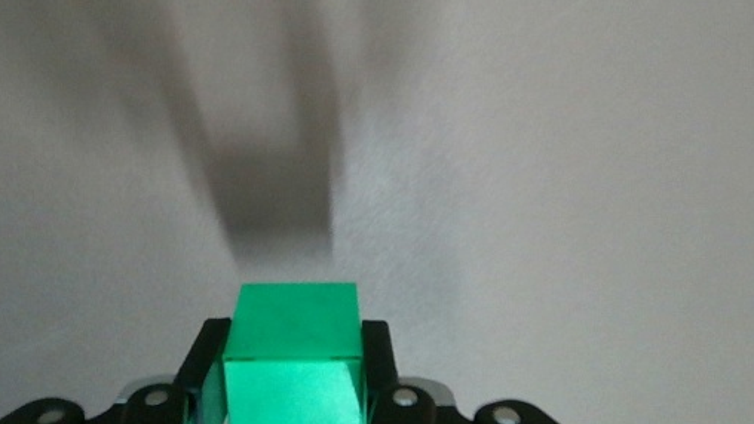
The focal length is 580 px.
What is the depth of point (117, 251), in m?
0.205
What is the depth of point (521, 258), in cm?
21.2
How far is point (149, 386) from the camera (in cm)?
12.3
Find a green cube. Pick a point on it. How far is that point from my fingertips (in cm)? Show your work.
Where the fingertips would meet: pixel (296, 377), depth ≈ 16.4 cm
Green cube: pixel (293, 360), depth ≈ 13.6 cm
Ahead = object depth − fingertip depth = 13.6 − 16.4 = -2.8 cm
Right of the fingertips ≈ 0.1 cm
Down from the fingertips ≈ -1.5 cm
Straight-line distance = √(ahead² + right² + down²) = √((-2.8)² + 0.1² + (-1.5)²) = 3.2 cm
